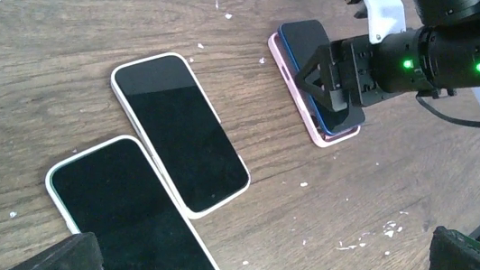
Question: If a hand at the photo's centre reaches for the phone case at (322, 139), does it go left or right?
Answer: Right

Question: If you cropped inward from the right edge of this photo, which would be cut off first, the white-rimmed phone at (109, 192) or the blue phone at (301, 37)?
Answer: The blue phone

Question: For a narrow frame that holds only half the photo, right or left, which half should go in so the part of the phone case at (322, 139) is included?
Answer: Right

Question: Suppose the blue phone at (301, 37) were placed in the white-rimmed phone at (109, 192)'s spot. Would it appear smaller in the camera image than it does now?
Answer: No

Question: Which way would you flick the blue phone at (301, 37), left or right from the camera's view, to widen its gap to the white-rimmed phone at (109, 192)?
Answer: Right

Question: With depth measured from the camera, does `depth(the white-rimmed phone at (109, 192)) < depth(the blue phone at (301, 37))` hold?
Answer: Yes

